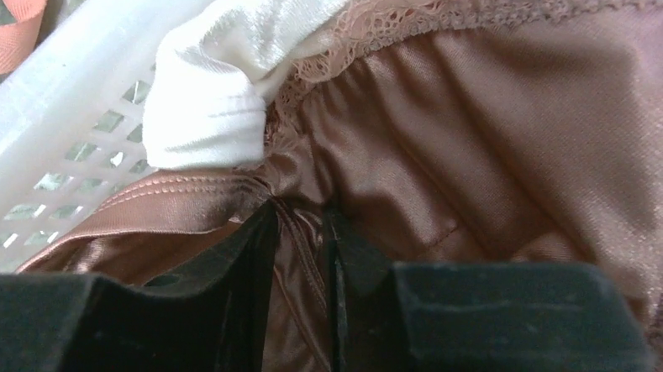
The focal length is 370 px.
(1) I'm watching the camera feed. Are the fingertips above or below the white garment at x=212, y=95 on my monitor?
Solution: Below
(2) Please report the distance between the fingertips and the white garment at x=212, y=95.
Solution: About 5.9 cm
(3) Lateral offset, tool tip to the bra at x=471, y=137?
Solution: Right: 6.1 cm
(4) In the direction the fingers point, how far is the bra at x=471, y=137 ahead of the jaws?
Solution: About 0.8 cm
